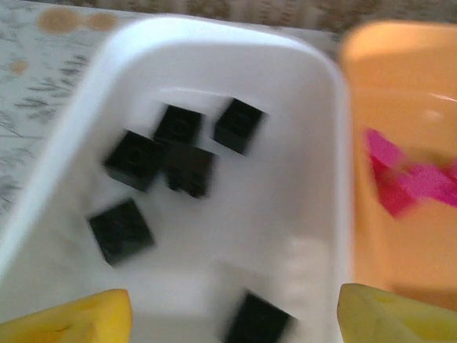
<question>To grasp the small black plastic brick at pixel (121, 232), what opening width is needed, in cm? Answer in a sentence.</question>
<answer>Measured across, the small black plastic brick at pixel (121, 232) comes to 3.0cm.</answer>
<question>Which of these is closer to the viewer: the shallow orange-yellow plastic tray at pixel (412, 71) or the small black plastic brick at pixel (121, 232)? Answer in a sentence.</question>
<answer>Looking at the shallow orange-yellow plastic tray at pixel (412, 71) and the small black plastic brick at pixel (121, 232), what sits nearer the lens is the small black plastic brick.</answer>
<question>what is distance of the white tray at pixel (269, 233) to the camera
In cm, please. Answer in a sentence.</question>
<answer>The white tray at pixel (269, 233) lies at roughly 21.7cm from the camera.</answer>
